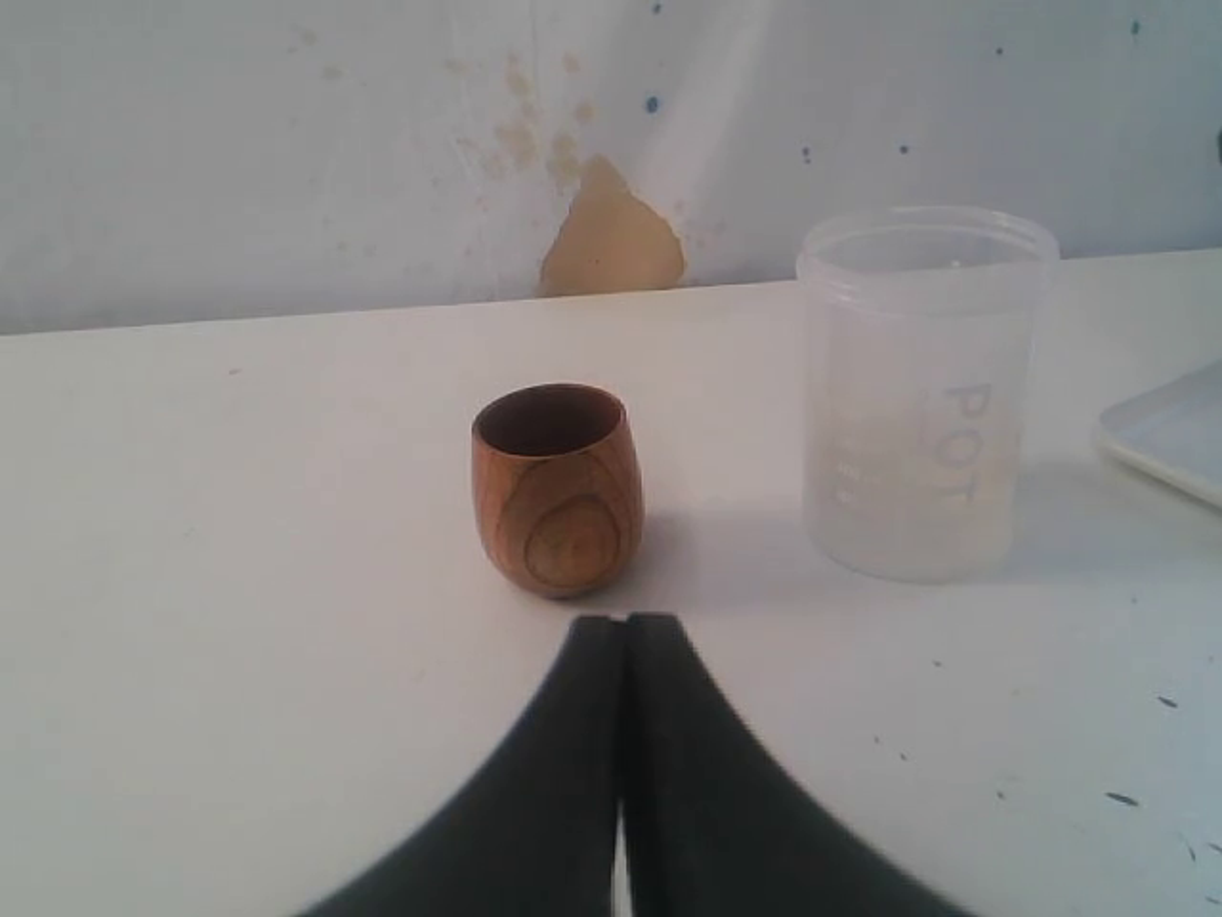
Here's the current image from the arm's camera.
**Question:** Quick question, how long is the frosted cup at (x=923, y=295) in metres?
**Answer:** approximately 0.162 m

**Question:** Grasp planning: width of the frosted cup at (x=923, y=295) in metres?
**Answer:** approximately 0.083 m

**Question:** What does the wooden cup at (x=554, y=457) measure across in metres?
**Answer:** approximately 0.069 m

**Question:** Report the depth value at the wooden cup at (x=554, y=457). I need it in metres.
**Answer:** approximately 0.369 m

